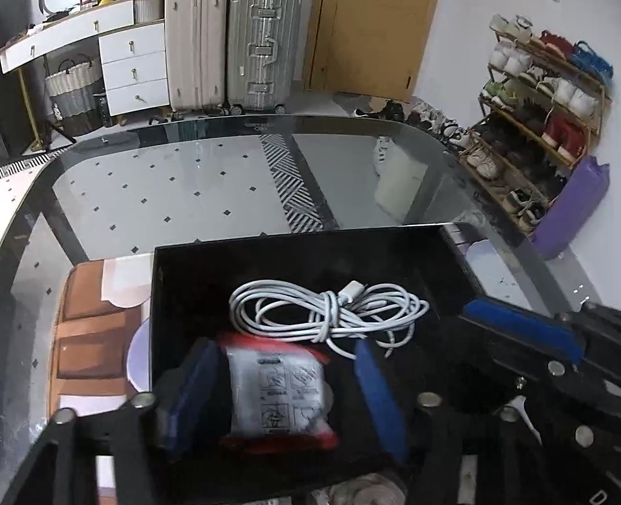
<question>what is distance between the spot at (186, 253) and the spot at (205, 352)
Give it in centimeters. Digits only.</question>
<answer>5.4</answer>
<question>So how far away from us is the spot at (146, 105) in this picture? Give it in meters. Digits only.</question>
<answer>1.203</answer>
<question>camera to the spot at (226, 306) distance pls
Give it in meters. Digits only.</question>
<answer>0.168</answer>
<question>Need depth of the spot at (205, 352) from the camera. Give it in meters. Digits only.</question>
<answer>0.097</answer>
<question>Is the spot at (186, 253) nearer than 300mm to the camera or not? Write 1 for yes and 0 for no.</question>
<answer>1</answer>
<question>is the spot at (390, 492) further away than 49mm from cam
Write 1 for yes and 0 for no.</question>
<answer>1</answer>
